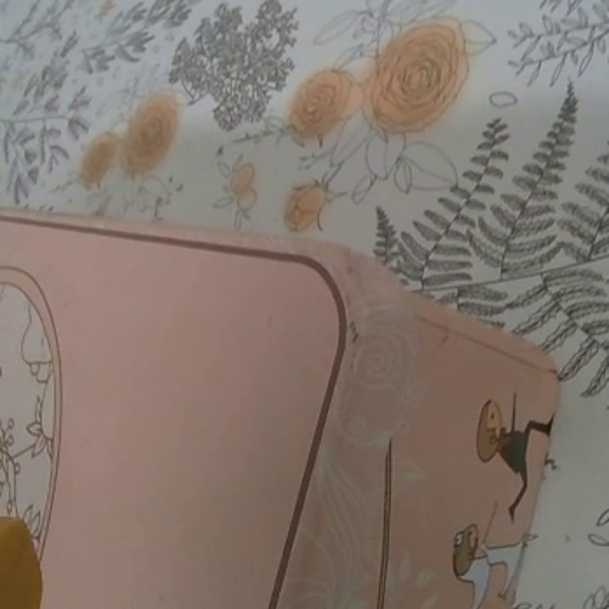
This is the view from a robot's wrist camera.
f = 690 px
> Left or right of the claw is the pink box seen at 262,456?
left
